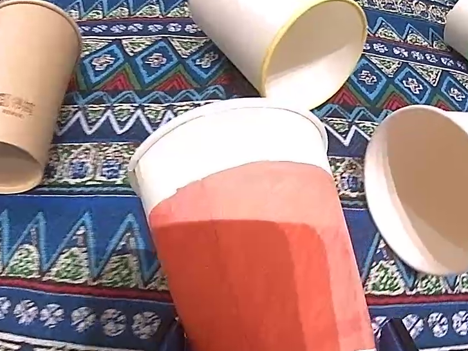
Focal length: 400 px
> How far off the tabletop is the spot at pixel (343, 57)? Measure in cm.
2.5
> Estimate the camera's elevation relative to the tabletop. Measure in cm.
16.0
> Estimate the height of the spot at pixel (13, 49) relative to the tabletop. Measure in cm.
5.7
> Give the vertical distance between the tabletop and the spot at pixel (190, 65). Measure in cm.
0.0
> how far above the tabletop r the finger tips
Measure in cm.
3.1
